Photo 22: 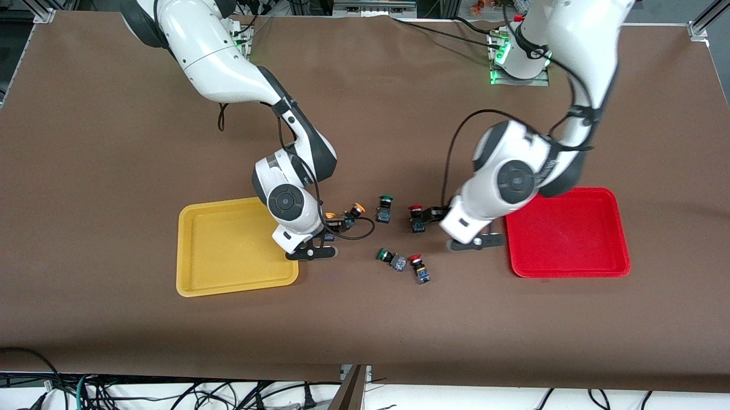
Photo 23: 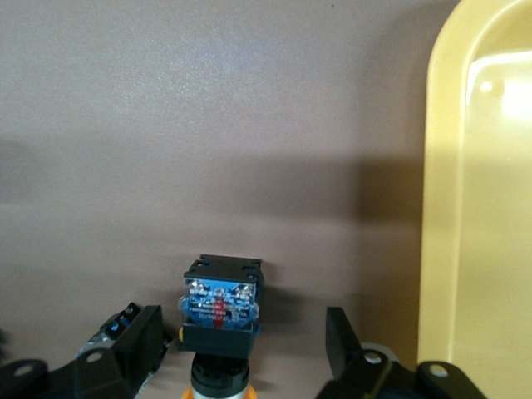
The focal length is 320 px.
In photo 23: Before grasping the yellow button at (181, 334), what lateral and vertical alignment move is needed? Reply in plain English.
Move the gripper 2.9 cm to the left and 0.0 cm down.
